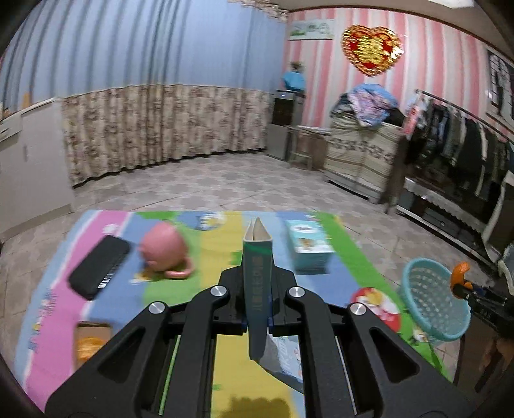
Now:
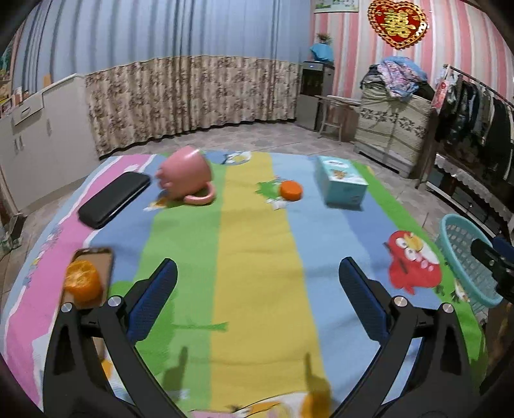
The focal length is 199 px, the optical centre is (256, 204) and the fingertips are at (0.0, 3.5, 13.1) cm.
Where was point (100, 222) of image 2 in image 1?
[92, 293]
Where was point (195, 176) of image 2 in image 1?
[174, 253]
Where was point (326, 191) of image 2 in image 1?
[294, 259]
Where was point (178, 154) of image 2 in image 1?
[157, 228]
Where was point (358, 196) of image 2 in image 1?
[324, 261]
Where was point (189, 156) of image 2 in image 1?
[167, 232]
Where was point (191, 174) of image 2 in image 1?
[171, 251]
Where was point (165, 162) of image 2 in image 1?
[146, 237]
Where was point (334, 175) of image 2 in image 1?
[302, 244]
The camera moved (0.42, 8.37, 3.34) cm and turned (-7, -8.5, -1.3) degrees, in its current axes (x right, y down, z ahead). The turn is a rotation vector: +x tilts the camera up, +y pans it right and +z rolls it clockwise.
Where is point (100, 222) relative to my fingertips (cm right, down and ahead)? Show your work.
Same point in image 1: (92, 293)
Lens distortion: too large to triangulate
Estimated depth ≈ 23.3 cm
Right of the camera ≈ -23.8 cm
Down from the camera ≈ 2.7 cm
From the fingertips = (right, down, depth) - fingertips = (-23.8, 2.7, 23.3) - (0.0, 3.5, 13.1) = (-23.8, -0.8, 10.2) cm
Would closing now pinch that exact spot? no
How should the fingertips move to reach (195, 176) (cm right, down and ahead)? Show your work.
Same point in image 1: (174, 253)
Lens distortion: too large to triangulate
Estimated depth ≈ 29.4 cm
Right of the camera ≈ -9.4 cm
Down from the camera ≈ -4.3 cm
From the fingertips = (right, down, depth) - fingertips = (-9.4, -4.3, 29.4) - (0.0, 3.5, 13.1) = (-9.4, -7.8, 16.3) cm
Would closing now pinch that exact spot? no
